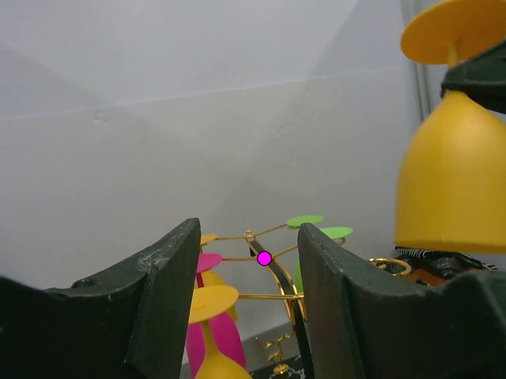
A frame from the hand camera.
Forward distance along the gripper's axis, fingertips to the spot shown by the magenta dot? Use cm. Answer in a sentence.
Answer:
The along-axis distance from the fingertips to the spot shown by the magenta dot works out to 12.4 cm.
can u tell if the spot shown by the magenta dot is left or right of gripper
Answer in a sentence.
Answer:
To center on the spot shown by the magenta dot, the arm must translate right.
